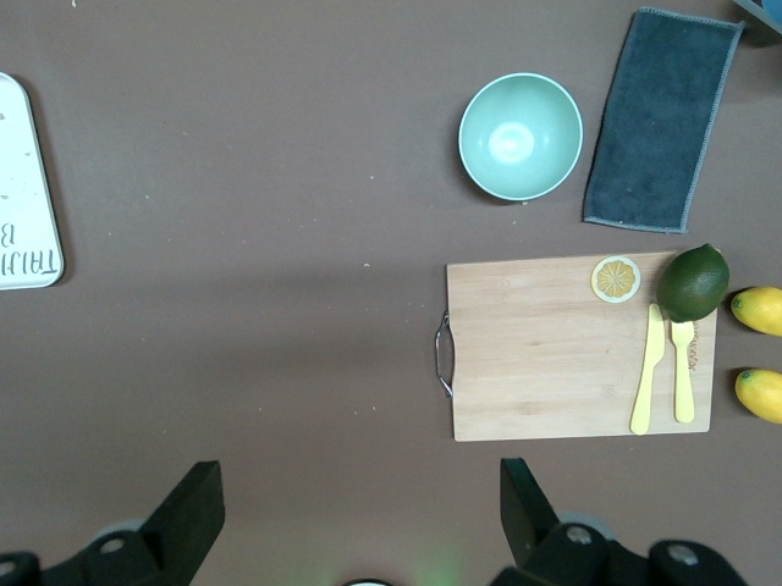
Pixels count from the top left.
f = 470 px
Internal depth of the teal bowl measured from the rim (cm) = 2.9
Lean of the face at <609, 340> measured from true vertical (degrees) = 90
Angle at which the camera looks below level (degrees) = 79
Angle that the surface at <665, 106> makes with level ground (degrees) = 0
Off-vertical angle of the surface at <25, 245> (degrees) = 88
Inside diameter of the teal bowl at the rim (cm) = 12.7
